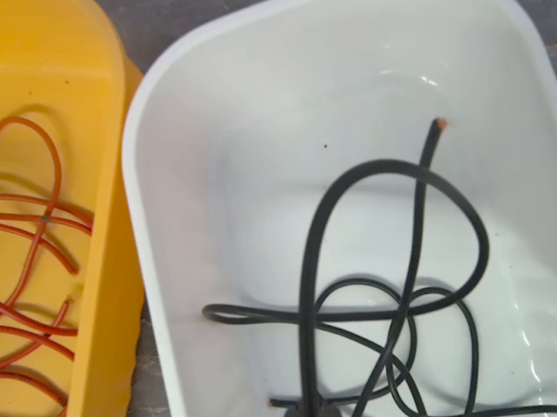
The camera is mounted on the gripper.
[request] In this photo, does the spot at pixel <92, 336> lie less than 85 millimetres from the point the shot was taken from? Reply YES or NO.
[reply] NO.
[request] Of the spot at pixel <302, 205> and the spot at pixel <510, 143>, which has the smaller depth?
[reply] The spot at pixel <510, 143>.
[request] The spot at pixel <302, 205> to the spot at pixel <510, 143>, how far? A rough figure will do.
[reply] Around 100 millimetres.
[request] Depth reading at the spot at pixel <146, 282>? A rough figure will do.
[reply] Around 152 millimetres.
[request] In this picture, how far from the camera is the spot at pixel <200, 387>? A rough figure will do.
[reply] Around 158 millimetres.
[request] distance camera the spot at pixel <355, 288>
A rough figure will do.
[reply] Around 200 millimetres.
[request] I want to know how far the spot at pixel <146, 356> is from the camera. A rough figure will do.
[reply] Around 219 millimetres.
